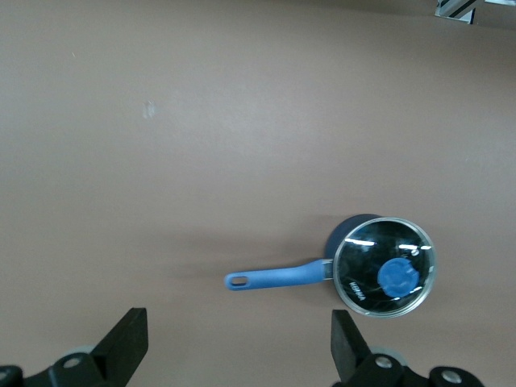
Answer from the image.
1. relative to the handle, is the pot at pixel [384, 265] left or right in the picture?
right
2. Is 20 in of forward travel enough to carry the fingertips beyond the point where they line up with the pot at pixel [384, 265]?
yes
